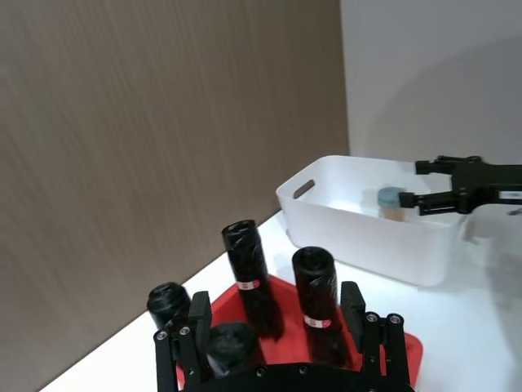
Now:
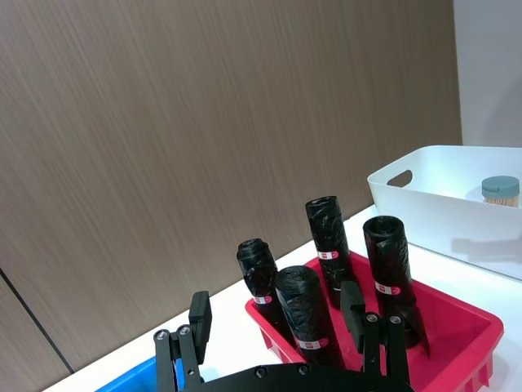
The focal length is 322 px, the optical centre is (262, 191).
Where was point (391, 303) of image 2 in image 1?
[322, 335]
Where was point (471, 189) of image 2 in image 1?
[364, 197]
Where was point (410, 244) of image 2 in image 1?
hidden
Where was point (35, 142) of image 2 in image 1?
out of view
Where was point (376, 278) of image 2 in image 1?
[306, 313]
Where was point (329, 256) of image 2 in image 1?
[251, 286]
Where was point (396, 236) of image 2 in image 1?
[328, 273]
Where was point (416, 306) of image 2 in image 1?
[342, 334]
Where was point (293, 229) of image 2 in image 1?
[199, 245]
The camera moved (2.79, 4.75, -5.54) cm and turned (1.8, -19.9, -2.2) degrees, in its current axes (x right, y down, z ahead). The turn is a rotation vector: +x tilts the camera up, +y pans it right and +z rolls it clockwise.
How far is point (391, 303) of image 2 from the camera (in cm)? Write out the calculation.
Match in image 1: (322, 335)
Lens distortion: small
Corrected for the turn = (322, 335) rotated by (-1.8, 19.9, 2.2) degrees = (446, 373)
Shift in y = 373 − 303 = 70 px
Pixels from centre = 373 − 191 = 182 px
Depth = (focal length × move down − pixels from centre × move ahead) / shift = (322 × 4.75 − 182 × (-5.54)) / 70 = (1529.5 − (-1008.28)) / 70 = 2537.78 / 70 = 36.3 cm
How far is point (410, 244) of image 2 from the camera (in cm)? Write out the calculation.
Match in image 1: hidden, so can't triangulate
Depth ≈ 57.0 cm
